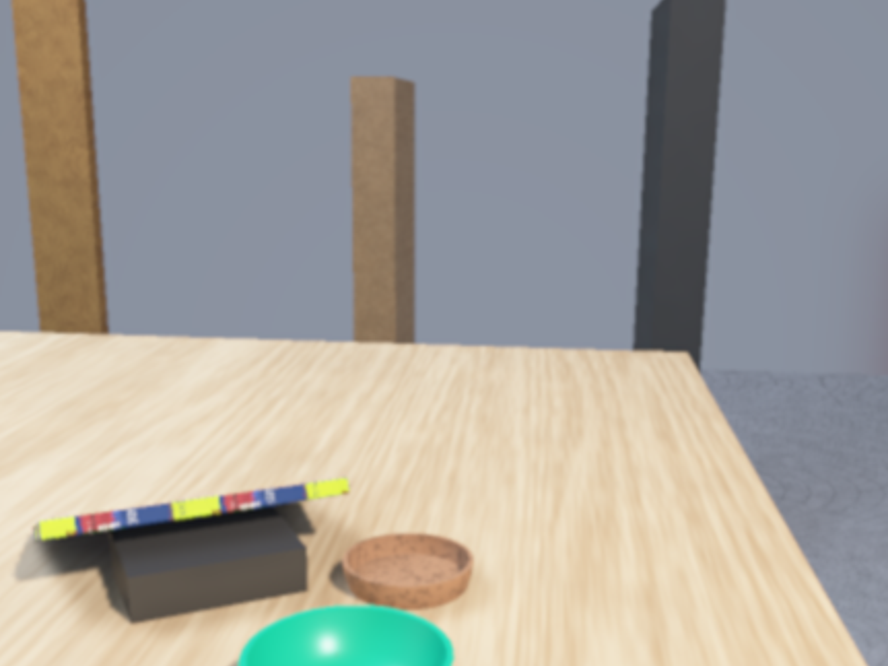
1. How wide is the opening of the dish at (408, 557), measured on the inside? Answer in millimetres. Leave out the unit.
60
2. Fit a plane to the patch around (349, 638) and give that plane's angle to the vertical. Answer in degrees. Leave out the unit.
35
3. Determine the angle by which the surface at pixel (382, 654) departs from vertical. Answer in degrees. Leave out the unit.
43
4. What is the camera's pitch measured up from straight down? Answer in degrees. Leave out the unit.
78
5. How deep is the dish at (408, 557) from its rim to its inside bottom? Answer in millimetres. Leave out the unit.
10
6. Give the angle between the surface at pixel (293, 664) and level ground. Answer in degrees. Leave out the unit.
47
